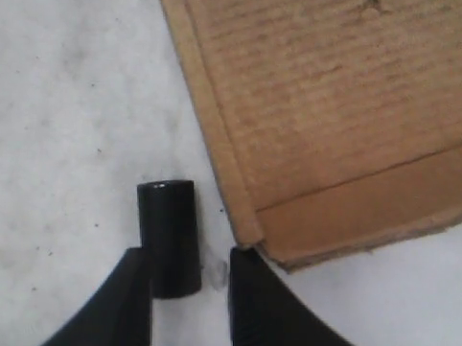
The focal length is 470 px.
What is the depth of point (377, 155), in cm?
15.5
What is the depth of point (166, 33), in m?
0.152
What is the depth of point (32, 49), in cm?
14.8
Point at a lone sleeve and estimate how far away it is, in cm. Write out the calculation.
Position in the image: (170, 240)
Endpoints: (165, 180), (174, 298)
Span in pixels = √((174 − 165)² + (298 − 180)²) = 118 px
True span ≈ 3.4 cm
Depth = focal length × true span ÷ span in pixels = 470 × 3.4 ÷ 118 = 13.5 cm
